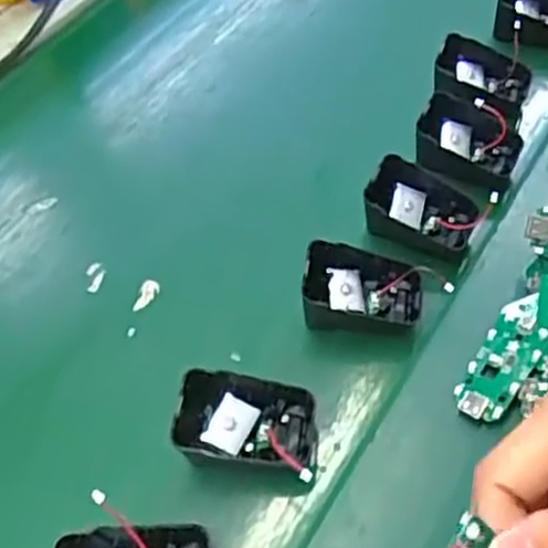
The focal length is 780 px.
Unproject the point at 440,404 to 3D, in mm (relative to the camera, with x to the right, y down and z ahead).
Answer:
(91, 70, 419)

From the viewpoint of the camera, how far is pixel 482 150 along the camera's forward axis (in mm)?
501

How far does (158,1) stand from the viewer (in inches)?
33.68

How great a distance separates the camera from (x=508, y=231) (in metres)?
0.47

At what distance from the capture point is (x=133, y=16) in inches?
32.11

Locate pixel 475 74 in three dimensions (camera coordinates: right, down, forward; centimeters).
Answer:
(14.8, -14.5, 54.3)

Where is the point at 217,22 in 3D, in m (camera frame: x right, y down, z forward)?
(-0.045, -0.206, 0.630)

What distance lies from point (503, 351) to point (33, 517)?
257 mm

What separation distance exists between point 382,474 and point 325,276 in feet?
0.37

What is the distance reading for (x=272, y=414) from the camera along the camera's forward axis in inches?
16.41

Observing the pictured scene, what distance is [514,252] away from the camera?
0.45 metres

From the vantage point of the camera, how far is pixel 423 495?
0.39 m

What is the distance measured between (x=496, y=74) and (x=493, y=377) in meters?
0.24

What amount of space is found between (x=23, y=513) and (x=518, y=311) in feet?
0.92

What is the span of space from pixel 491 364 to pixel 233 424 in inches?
5.53

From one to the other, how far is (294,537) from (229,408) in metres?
0.07

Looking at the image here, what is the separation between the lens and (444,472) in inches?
15.65

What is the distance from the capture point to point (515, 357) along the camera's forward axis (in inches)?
16.13

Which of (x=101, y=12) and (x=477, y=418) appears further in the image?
(x=101, y=12)

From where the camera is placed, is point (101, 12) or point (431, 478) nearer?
point (431, 478)
